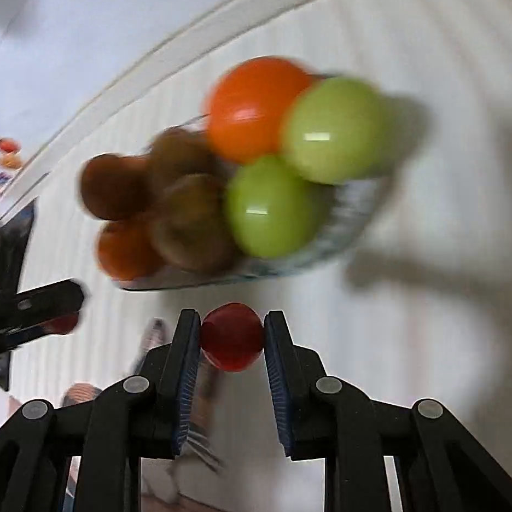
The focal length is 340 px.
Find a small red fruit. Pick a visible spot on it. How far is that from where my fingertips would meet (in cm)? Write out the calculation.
Where the fingertips would meet: pixel (234, 327), depth ≈ 12.9 cm
Small red fruit: pixel (231, 332), depth ≈ 11.7 cm
Forward = object depth - fingertip depth = 11.7 - 12.9 = -1.2 cm
Right of the fingertips ≈ -0.1 cm
Down from the fingertips ≈ -0.1 cm
Straight-line distance = sqrt(forward^2 + right^2 + down^2) = sqrt((-1.2)^2 + (-0.1)^2 + (-0.1)^2) = 1.2 cm
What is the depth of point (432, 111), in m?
0.189
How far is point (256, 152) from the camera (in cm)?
19.9
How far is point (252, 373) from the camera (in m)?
0.211
